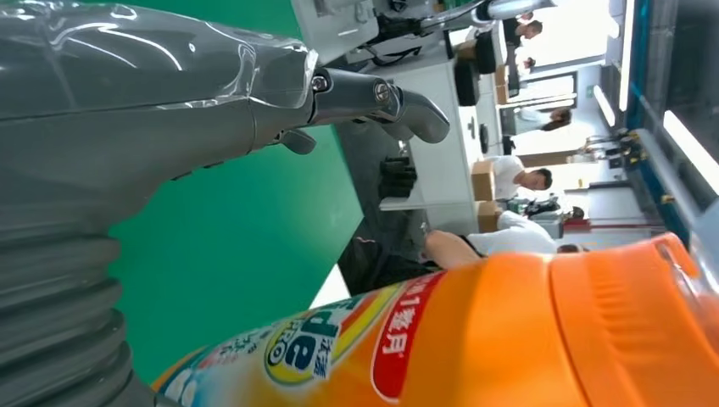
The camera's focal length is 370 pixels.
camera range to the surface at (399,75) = 204.5 cm
